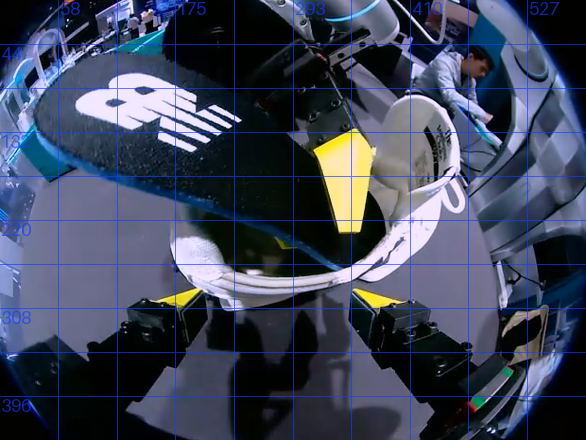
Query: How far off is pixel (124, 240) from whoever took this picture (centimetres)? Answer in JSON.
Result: {"value_cm": 17.5}
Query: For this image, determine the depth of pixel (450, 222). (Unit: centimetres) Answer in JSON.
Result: {"value_cm": 25.9}
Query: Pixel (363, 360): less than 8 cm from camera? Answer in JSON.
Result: {"value": false}
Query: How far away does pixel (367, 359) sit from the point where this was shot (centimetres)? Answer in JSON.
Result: {"value_cm": 16.3}
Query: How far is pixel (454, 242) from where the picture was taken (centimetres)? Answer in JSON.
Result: {"value_cm": 24.4}
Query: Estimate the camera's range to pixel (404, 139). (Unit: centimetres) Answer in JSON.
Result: {"value_cm": 11.2}
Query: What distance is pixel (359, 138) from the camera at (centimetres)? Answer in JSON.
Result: {"value_cm": 8.1}
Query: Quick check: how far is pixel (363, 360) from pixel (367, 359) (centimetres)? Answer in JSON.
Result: {"value_cm": 0.5}
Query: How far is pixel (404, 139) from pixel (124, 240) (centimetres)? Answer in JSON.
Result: {"value_cm": 29.4}
